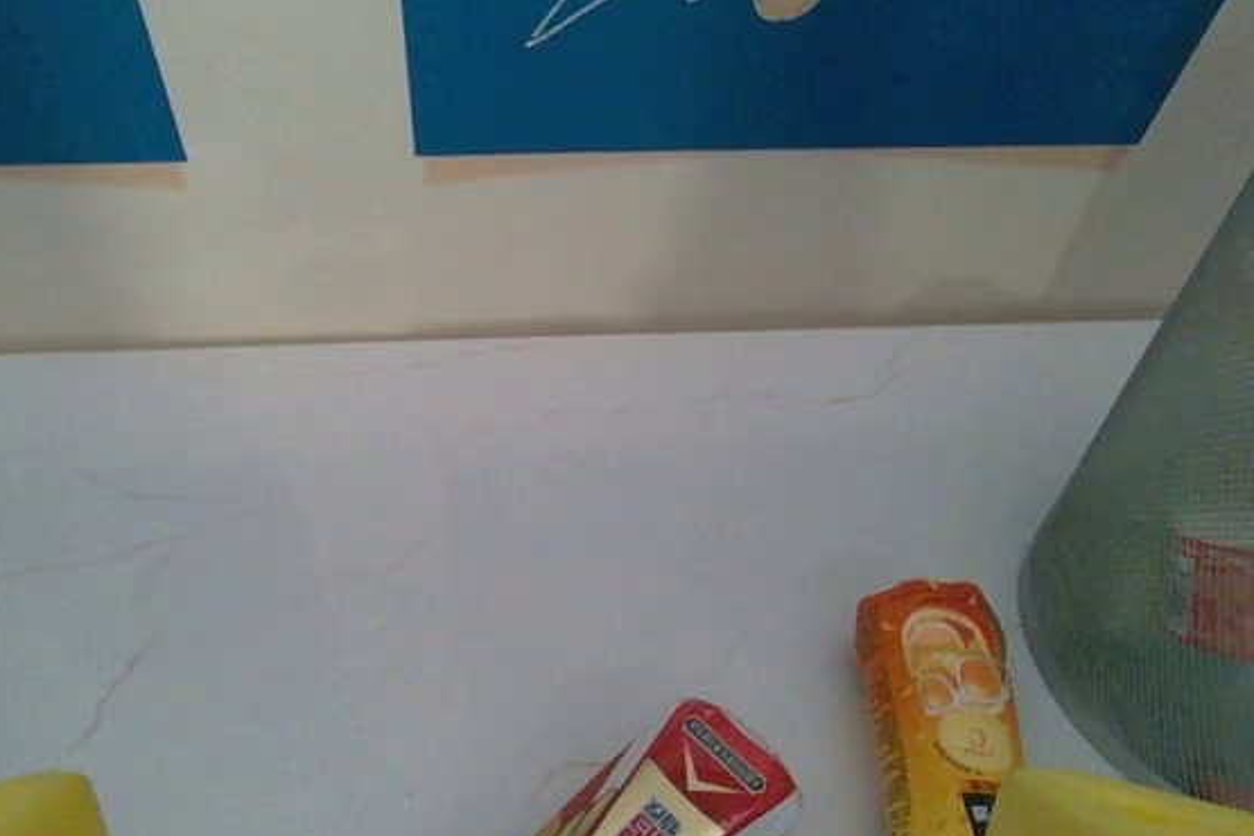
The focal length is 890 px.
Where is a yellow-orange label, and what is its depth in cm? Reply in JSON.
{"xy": [929, 638], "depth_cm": 37.6}
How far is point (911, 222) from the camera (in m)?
0.54
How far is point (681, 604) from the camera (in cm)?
45.7
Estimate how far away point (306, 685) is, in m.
0.42
